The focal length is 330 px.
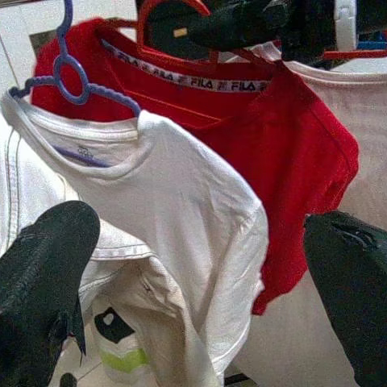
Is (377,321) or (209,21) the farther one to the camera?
(209,21)

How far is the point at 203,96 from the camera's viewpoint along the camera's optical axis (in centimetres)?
31.6

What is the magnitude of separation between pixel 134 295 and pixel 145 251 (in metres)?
0.092

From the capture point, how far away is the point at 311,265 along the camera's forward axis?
0.102 metres

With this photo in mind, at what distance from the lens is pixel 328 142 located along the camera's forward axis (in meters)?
0.279

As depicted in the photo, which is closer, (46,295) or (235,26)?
(46,295)

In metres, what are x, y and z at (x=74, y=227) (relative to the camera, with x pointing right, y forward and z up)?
(-0.032, 0.086, -0.009)

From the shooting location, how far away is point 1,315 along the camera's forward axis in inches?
2.18

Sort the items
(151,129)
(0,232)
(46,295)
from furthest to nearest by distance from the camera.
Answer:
1. (151,129)
2. (0,232)
3. (46,295)

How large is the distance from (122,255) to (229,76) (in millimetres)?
188

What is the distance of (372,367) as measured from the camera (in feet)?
0.239

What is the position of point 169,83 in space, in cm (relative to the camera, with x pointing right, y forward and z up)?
(-2.3, 32.1, 10.8)

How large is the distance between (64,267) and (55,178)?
0.420 ft

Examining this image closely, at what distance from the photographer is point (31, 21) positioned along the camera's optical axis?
2.386 feet

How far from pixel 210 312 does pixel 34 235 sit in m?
0.274

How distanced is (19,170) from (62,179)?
2.7 cm

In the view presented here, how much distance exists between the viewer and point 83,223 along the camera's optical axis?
0.303ft

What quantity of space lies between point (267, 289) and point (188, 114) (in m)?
0.221

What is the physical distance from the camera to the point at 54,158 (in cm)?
32.6

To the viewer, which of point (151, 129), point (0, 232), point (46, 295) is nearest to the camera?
point (46, 295)

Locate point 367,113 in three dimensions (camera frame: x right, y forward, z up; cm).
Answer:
(17.9, 34.9, 8.3)

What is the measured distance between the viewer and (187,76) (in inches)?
12.18

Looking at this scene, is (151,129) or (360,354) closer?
(360,354)
